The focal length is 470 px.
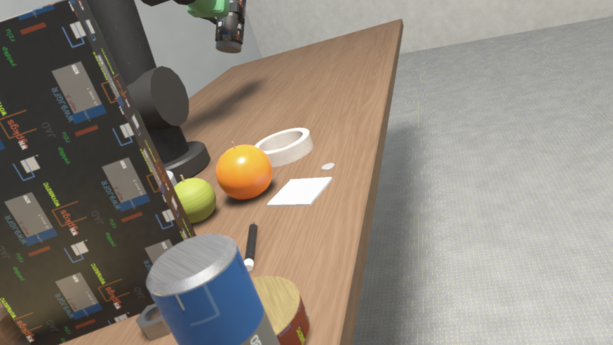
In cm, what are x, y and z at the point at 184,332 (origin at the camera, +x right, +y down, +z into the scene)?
(-6.6, 8.5, 25.2)

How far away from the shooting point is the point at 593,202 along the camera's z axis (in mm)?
1414

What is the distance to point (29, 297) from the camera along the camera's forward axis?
448mm

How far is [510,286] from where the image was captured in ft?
3.968

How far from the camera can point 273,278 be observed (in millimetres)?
396

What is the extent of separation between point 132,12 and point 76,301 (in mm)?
484

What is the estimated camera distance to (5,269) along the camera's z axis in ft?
1.424

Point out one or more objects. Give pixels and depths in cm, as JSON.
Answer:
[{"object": "nut", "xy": [151, 326], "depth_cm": 42.4}, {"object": "cube", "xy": [5, 329], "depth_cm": 49.4}, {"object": "jar", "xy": [231, 29], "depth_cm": 112.3}, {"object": "tile", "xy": [300, 192], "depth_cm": 61.2}]

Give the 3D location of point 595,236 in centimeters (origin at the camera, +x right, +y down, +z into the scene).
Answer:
(78.7, 17.4, 127.7)

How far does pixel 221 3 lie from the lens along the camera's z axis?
3.331 ft

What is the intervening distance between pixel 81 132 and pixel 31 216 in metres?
0.092

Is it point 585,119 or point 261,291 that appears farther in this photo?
point 585,119

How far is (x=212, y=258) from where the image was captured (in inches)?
9.95

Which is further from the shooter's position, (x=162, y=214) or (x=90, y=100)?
(x=162, y=214)

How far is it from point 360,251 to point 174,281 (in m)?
0.259

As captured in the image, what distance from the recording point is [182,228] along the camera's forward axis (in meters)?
0.463

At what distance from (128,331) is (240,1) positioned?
0.883 meters

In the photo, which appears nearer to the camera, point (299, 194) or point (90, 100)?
point (90, 100)
